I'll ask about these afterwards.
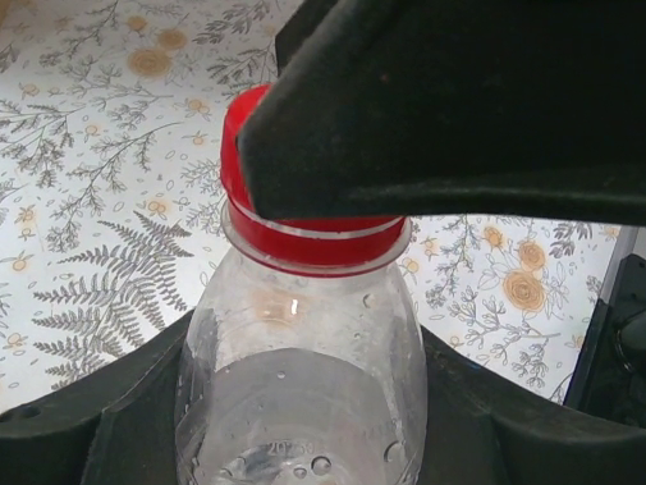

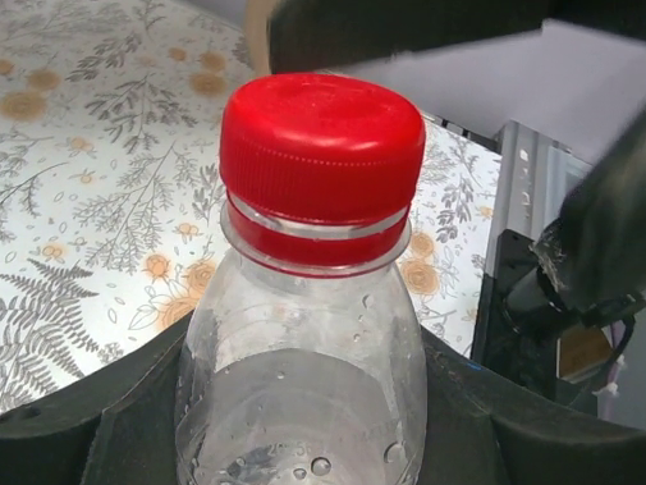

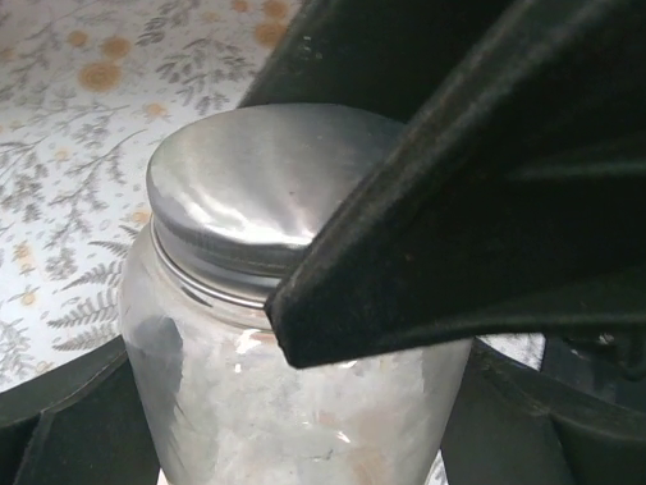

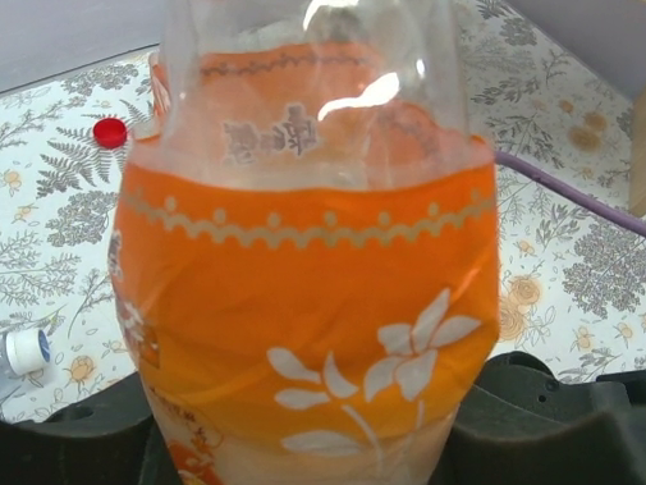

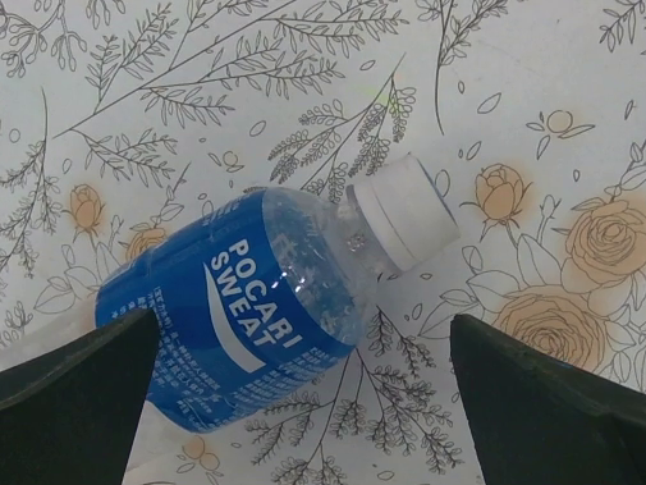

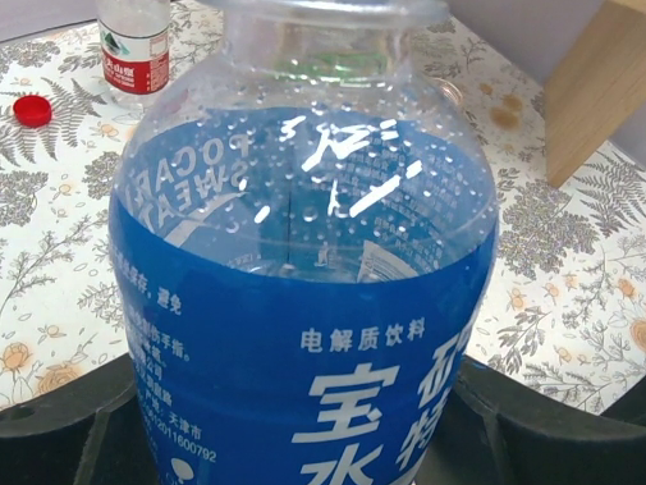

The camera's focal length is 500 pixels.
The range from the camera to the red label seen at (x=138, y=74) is 46.7 cm.
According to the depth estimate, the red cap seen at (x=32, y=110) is 46.0 cm from the camera.
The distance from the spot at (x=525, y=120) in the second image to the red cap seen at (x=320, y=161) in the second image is 66.8 cm.
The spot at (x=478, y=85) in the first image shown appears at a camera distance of 5.3 cm.
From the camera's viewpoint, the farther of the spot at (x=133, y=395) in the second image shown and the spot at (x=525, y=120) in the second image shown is the spot at (x=525, y=120) in the second image shown.
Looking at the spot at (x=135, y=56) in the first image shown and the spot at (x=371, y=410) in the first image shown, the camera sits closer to the spot at (x=371, y=410) in the first image shown.
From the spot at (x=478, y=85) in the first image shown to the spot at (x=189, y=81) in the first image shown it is 46.8 cm.
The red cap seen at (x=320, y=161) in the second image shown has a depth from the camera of 6.7 cm.
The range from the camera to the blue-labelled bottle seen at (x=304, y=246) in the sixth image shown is 6.0 cm.
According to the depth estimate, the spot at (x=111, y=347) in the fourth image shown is 11.1 cm from the camera.
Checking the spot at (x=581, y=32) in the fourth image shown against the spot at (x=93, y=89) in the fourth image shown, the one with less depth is the spot at (x=93, y=89) in the fourth image shown.
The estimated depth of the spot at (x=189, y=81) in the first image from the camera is 47.7 cm.
